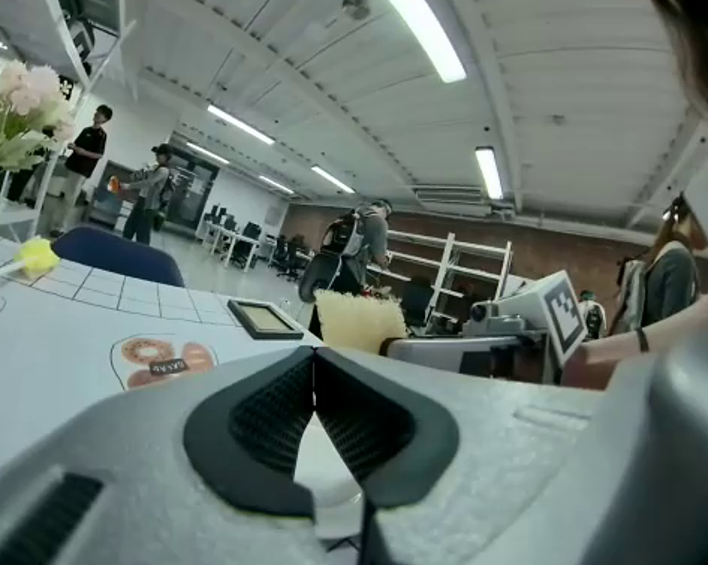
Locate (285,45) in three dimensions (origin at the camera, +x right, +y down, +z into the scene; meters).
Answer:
(-0.611, -2.410, 1.452)

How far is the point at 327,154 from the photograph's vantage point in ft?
12.333

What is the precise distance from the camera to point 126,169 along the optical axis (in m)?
2.491

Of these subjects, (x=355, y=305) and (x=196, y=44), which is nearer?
(x=355, y=305)

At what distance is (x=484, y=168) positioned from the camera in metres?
2.382

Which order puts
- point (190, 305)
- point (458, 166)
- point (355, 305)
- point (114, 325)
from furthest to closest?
point (458, 166) > point (190, 305) > point (114, 325) > point (355, 305)

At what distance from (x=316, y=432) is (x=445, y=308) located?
3.877 metres

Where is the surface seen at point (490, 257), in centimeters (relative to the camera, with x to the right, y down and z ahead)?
(233.2, -34.3, 368.2)

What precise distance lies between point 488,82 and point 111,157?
564.0 centimetres

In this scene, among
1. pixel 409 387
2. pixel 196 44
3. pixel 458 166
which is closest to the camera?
pixel 409 387

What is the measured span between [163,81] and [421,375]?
4570mm

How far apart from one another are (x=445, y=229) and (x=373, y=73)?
304.7 centimetres

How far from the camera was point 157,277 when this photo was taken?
1.294 ft

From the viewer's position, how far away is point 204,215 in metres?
3.671

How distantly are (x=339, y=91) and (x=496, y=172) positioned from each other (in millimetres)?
2166

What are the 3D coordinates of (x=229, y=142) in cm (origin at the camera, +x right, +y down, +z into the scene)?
(-251.4, -283.9, 359.2)

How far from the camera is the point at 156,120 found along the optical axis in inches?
99.07

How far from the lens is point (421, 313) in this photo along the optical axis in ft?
11.729

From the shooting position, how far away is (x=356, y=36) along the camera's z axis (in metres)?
1.304

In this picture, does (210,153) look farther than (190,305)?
Yes

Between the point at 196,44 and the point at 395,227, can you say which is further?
the point at 395,227

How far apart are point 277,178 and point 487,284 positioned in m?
4.522

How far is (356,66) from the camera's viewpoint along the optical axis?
1680 millimetres
